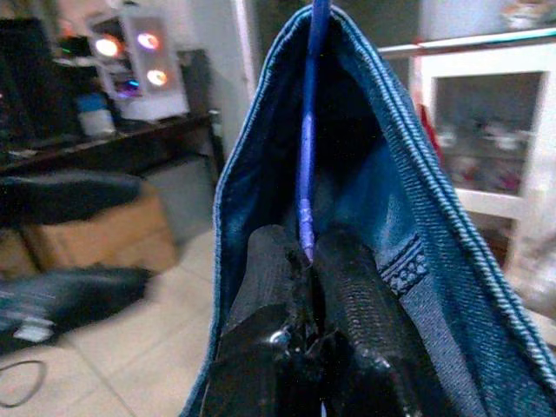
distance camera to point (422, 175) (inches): 3.0
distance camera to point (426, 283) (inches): 3.7
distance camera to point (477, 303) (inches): 2.7
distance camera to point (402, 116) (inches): 3.2
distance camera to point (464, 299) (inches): 2.8
